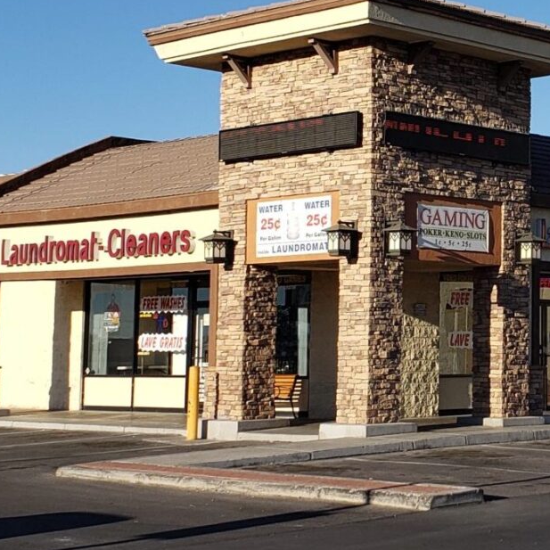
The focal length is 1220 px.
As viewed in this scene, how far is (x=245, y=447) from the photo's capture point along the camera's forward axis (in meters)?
18.9

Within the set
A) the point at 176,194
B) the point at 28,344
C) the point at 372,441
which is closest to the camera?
the point at 372,441

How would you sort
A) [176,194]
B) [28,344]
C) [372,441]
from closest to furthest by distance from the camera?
[372,441] < [176,194] < [28,344]

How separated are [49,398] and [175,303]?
13.5 feet

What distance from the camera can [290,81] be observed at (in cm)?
2165

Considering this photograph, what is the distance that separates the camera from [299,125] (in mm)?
21249

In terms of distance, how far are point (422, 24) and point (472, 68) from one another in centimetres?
198

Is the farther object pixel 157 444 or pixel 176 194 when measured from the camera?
pixel 176 194

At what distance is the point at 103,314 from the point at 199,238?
5.30 metres

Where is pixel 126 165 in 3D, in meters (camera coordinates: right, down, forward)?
(-3.60, -2.66, 29.92)

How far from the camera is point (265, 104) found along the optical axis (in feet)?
72.3

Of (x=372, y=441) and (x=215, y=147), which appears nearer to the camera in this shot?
(x=372, y=441)

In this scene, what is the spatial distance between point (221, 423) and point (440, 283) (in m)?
5.89

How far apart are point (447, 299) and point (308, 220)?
194 inches

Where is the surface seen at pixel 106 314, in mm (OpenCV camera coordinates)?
(-3827, 893, 28126)

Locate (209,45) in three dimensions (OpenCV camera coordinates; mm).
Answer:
(-1172, -4103, 21975)

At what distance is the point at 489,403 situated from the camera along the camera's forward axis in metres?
21.9

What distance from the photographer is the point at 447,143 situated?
21.2 metres

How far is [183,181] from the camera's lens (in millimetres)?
25897

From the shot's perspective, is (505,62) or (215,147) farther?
(215,147)

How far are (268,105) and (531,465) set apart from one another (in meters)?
8.66

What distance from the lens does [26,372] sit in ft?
95.8

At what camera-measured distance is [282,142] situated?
21529 millimetres
